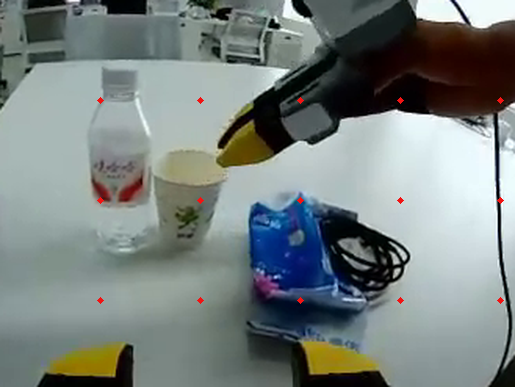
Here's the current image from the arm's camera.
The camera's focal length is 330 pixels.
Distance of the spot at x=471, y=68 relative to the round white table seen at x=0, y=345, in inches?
15.3 inches

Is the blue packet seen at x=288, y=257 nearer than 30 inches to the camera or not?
Yes

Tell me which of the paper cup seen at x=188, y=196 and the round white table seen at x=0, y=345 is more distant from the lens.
The paper cup

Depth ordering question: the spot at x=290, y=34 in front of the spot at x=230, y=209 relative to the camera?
No

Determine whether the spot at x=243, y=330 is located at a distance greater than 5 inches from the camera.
Yes

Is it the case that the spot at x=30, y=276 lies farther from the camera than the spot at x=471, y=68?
Yes

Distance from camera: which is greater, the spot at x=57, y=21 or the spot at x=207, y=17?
The spot at x=207, y=17

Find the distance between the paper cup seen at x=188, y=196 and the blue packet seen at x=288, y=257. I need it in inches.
4.4 inches

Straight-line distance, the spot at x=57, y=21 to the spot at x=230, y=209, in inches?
96.1 inches

